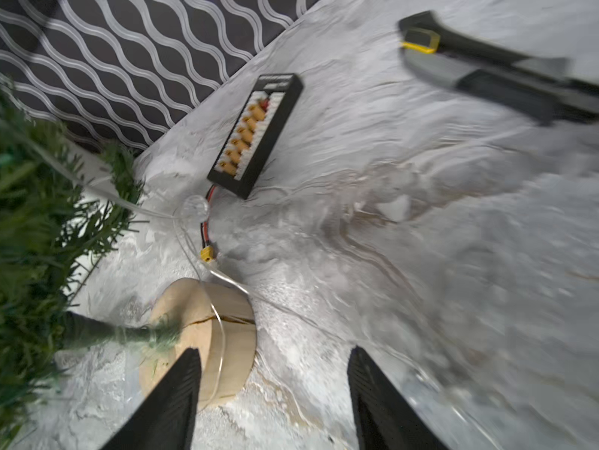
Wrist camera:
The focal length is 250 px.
**Question:** Work out how much the end effector should move sideways and vertically to point at the black connector board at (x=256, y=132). (in inches) Return JSON. Count right and down as positive.
**Answer:** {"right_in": -1.1, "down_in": -1.7}

**Question:** alignment move for the utility knife? (in inches) Return JSON. Positive means right and down.
**Answer:** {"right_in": 5.6, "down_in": -3.7}

